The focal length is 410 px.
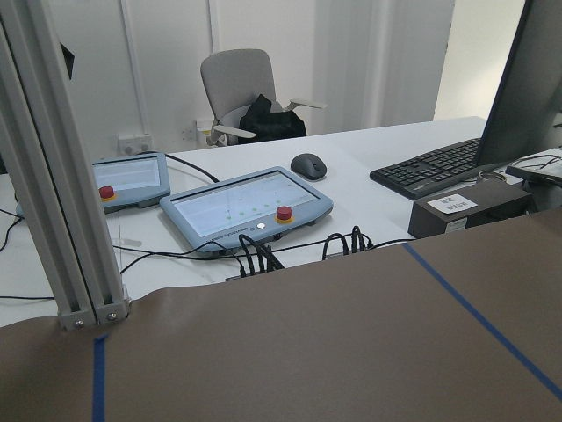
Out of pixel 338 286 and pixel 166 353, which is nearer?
pixel 166 353

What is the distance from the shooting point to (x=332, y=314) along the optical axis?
46.0 centimetres

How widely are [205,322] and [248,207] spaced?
0.37m

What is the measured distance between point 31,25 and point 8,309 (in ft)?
1.55

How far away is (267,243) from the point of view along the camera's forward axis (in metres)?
0.74

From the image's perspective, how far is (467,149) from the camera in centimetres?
109.3

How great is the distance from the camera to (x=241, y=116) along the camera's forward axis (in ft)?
5.98

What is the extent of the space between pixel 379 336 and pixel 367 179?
1.930ft

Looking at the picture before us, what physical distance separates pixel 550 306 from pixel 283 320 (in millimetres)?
312

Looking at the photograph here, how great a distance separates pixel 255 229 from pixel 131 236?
236mm

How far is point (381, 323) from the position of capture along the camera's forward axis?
1.472ft

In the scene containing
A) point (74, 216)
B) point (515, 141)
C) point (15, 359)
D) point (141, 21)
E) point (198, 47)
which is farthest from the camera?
point (198, 47)

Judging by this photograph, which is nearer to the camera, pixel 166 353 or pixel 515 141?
pixel 166 353

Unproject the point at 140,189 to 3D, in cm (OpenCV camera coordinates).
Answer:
(-29.6, -4.9, 86.1)

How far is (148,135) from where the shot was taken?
2220 millimetres

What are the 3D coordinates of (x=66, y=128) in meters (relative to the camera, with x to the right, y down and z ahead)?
(-0.178, -0.070, 0.338)

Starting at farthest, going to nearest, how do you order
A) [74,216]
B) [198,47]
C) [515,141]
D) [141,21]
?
[198,47] > [141,21] > [515,141] > [74,216]

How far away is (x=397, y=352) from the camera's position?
414mm

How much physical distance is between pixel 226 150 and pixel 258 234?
46.4 centimetres

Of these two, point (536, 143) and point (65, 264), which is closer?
point (65, 264)

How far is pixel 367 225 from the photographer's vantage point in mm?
801

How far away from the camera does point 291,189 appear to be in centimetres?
86.5

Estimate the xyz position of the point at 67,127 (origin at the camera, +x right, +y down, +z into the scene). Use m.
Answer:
(-0.177, -0.071, 0.337)
